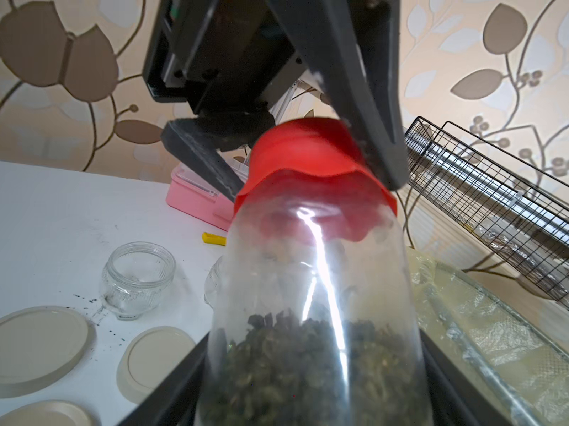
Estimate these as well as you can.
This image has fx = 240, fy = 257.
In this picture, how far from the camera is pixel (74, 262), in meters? 0.402 meters
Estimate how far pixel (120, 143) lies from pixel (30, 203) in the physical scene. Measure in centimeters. 25.3 centimeters
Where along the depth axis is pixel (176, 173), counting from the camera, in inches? 23.5 inches
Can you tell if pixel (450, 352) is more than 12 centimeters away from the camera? Yes
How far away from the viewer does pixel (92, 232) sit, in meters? 0.461 meters
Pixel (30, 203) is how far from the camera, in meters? 0.452 meters
